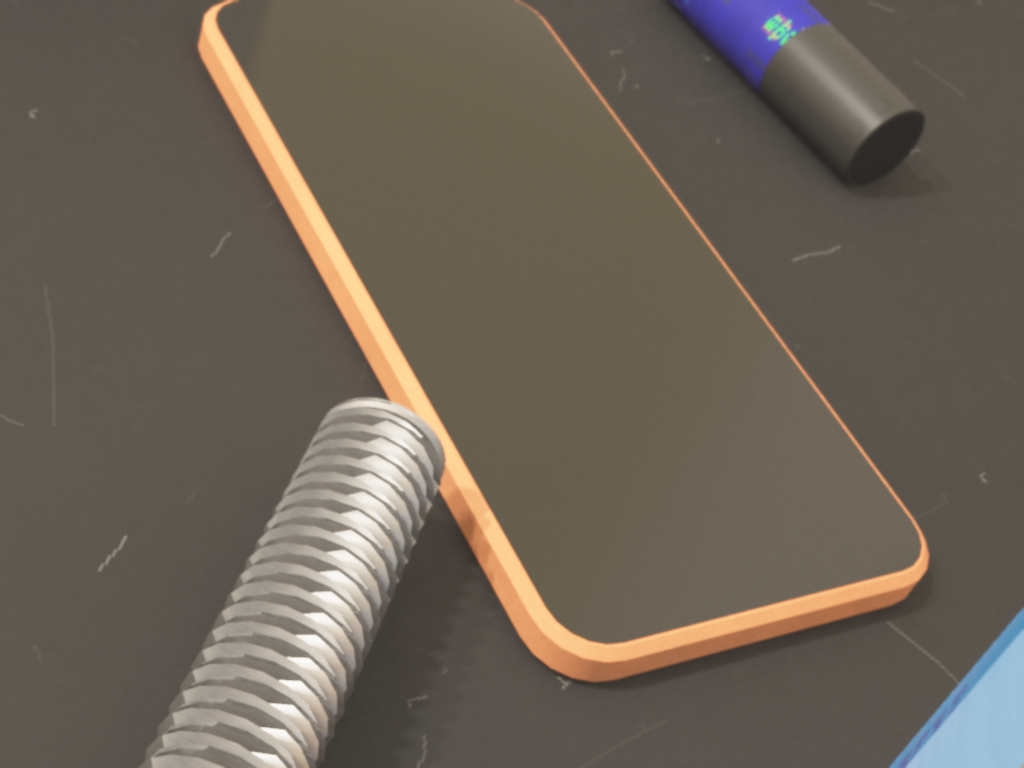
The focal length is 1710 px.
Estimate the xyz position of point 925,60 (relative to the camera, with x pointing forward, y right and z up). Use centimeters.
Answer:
(41.7, 10.1, 7.9)

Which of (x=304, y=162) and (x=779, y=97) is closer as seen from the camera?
(x=304, y=162)

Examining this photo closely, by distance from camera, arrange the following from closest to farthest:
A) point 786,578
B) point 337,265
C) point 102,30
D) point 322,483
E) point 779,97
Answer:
point 322,483 → point 786,578 → point 337,265 → point 102,30 → point 779,97

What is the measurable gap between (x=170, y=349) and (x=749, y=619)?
0.100 m

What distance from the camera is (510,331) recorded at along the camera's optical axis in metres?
0.288

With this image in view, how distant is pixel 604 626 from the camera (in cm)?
24.9

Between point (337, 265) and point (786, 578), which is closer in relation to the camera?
point (786, 578)

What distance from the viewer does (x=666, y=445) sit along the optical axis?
0.920 ft

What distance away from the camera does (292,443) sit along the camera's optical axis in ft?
0.876

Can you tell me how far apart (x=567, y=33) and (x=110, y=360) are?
0.151 m

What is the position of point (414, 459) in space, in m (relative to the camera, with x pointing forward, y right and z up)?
(0.240, -0.014, -0.011)

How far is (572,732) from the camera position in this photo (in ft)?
0.803

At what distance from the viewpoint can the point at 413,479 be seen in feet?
0.780

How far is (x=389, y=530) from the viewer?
9.14 inches

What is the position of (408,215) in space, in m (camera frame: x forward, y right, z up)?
(0.301, -0.018, 0.030)

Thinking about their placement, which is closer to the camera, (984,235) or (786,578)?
(786,578)

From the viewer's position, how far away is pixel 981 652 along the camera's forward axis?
0.923ft

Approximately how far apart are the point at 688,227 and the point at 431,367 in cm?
7.2

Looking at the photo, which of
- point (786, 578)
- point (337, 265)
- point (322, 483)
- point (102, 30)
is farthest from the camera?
point (102, 30)

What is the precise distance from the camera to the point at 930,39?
426mm

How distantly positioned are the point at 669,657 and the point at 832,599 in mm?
31

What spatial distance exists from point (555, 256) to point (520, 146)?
31 millimetres

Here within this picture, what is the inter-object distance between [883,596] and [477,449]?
70 mm
